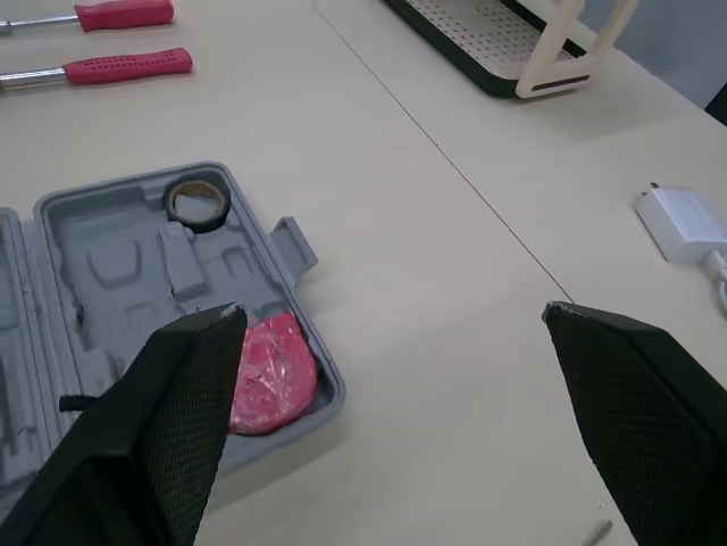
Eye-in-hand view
How much further from the lens than pixel (16,369) is pixel (72,271)?
Answer:
4.3 cm.
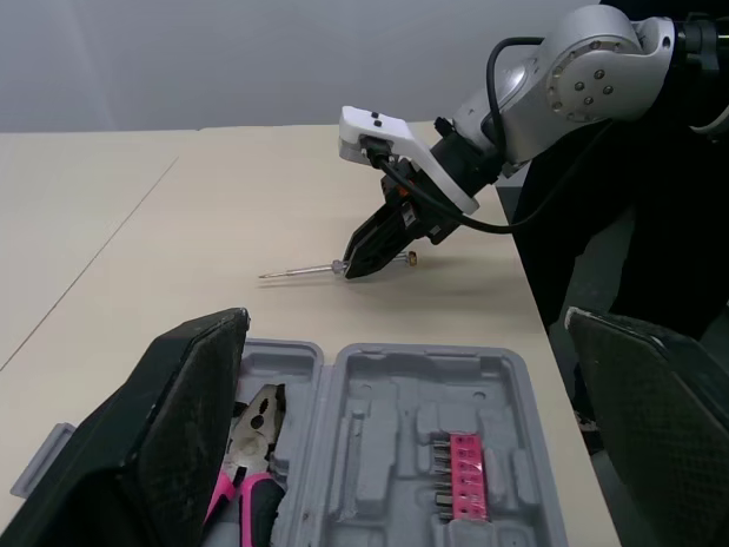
How much further from the lens than pixel (32,346) is pixel (148,205)?
Answer:
15.7 cm.
